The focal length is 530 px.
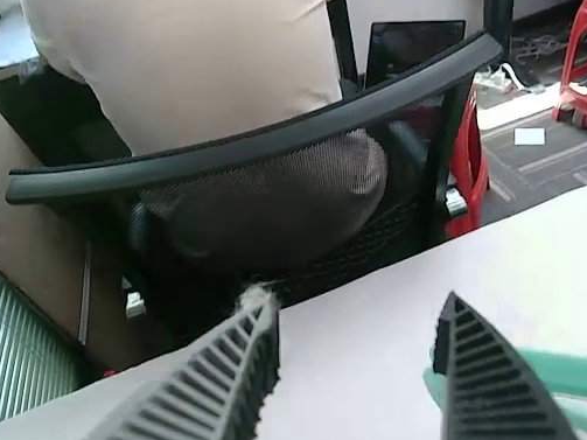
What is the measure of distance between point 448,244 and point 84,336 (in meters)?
0.991

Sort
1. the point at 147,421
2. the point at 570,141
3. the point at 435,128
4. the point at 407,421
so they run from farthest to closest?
1. the point at 570,141
2. the point at 435,128
3. the point at 407,421
4. the point at 147,421

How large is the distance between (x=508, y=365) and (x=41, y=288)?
1260 millimetres

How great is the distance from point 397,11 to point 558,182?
100.9 cm

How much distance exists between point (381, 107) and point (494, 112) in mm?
1783

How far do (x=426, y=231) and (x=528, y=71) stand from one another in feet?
6.014

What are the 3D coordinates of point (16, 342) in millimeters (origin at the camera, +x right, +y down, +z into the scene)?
(-535, 237, 1046)

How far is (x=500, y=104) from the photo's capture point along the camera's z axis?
215.1 centimetres

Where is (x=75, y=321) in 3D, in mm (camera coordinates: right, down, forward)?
(-520, 242, 1283)

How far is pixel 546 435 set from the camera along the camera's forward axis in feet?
0.255

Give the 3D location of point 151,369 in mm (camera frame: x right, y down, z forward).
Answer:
(-140, 148, 529)

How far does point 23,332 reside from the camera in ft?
3.527

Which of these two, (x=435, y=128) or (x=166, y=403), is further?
(x=435, y=128)

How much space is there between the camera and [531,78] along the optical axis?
7.339 ft

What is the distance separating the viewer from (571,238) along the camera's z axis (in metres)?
0.529

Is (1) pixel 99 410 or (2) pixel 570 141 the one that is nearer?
(1) pixel 99 410

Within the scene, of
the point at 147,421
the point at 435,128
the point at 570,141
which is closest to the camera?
the point at 147,421

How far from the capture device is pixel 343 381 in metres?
0.471

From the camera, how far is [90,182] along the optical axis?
0.549 meters

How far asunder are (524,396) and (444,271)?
0.467m

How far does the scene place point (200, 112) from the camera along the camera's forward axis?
2.229ft

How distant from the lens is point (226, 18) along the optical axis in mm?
631
